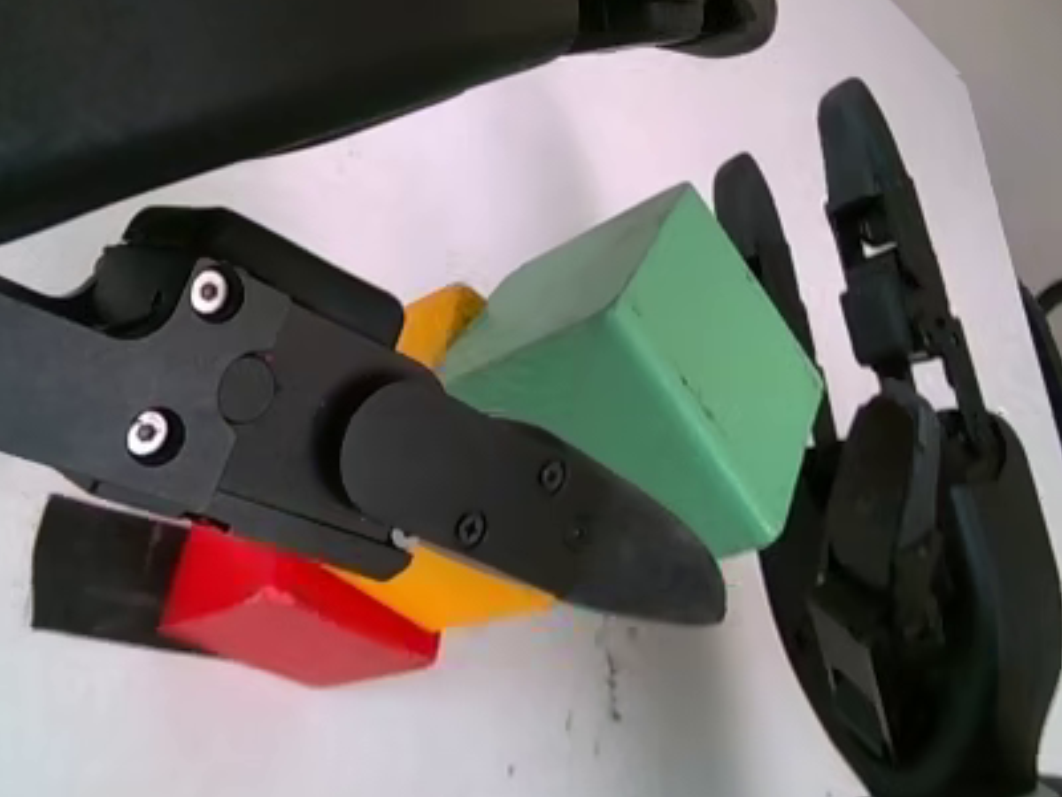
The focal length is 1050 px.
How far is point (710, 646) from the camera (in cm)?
37.7
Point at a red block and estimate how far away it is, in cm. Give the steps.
Location: (250, 604)
Endpoints: (173, 578), (430, 663)
Size in pixels = sqrt((430 - 173)^2 + (663 - 578)^2) = 271 px
Real size ≈ 6.0 cm
Distance from the camera = focal length * real size / size in pixels = 1050 * 6.0 / 271 = 23.2 cm
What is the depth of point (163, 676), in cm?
22.4
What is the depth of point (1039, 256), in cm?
119.3
